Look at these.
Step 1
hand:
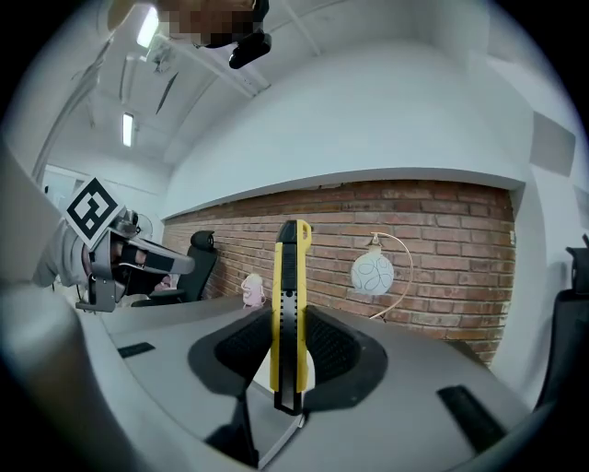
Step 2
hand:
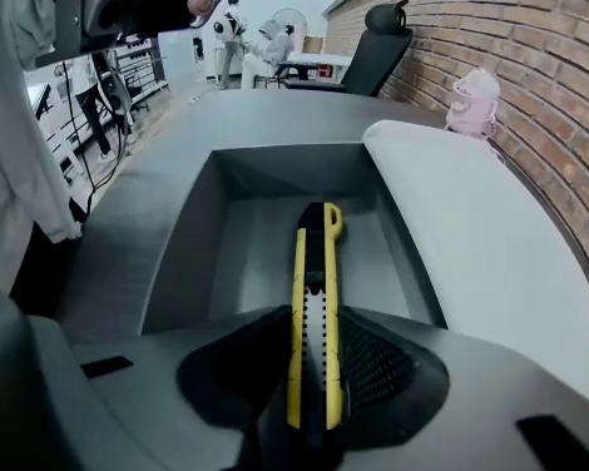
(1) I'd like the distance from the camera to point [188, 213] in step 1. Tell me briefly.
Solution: Approximately 184.6 centimetres.
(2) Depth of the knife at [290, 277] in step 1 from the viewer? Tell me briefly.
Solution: Somewhere near 11.4 centimetres.
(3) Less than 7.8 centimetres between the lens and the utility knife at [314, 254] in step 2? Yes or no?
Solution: no
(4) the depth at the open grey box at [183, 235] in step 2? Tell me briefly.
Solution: Close to 10.4 centimetres.
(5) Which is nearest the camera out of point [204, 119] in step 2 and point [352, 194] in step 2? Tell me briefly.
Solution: Point [352, 194] in step 2 is in front.
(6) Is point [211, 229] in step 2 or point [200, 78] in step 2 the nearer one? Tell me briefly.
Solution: It looks like point [211, 229] in step 2 is nearer.
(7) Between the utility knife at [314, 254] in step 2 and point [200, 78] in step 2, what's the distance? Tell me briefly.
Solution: About 467.1 centimetres, straight-line.
